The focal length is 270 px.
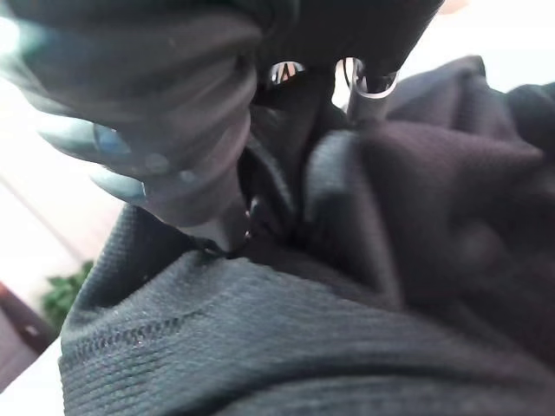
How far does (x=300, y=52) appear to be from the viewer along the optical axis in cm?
7.6

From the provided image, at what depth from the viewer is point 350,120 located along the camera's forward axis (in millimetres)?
100

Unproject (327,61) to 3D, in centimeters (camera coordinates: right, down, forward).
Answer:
(1.8, -4.7, 8.2)

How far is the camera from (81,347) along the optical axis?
68 millimetres

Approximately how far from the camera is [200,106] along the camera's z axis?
6.1cm

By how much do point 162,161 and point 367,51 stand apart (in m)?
0.07

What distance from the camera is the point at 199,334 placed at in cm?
6.6

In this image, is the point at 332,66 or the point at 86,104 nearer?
the point at 86,104

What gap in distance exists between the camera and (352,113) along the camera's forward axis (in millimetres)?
102

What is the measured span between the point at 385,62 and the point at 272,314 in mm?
82

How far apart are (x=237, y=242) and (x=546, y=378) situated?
0.255 ft

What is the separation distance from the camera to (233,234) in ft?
0.24

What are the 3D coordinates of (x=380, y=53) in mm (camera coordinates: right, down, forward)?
(34, -49, 81)

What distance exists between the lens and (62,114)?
6.3 cm

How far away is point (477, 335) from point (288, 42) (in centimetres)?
10.1

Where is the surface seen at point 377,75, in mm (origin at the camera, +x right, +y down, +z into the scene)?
(37, -48, 91)

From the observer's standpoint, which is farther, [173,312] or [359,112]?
[359,112]

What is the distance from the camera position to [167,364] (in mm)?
67

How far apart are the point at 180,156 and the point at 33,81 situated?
30mm

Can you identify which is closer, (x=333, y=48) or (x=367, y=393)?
(x=367, y=393)
